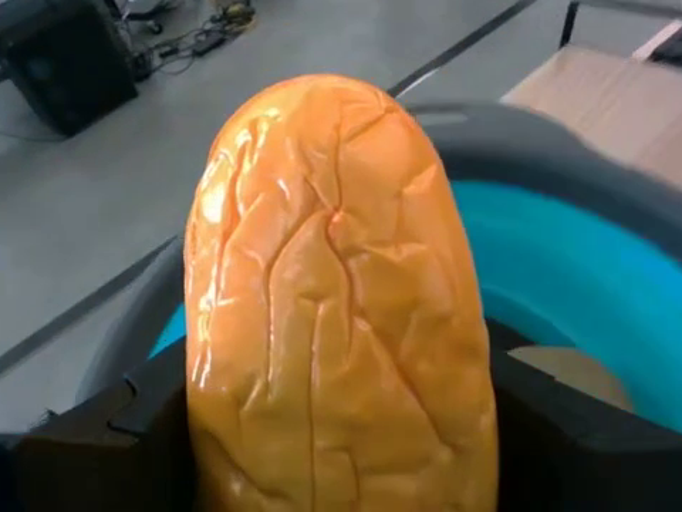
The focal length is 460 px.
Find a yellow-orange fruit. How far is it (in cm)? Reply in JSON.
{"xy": [338, 285], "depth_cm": 6.8}
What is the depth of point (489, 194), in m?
0.17
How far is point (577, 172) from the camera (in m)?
0.15
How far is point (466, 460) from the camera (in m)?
0.07
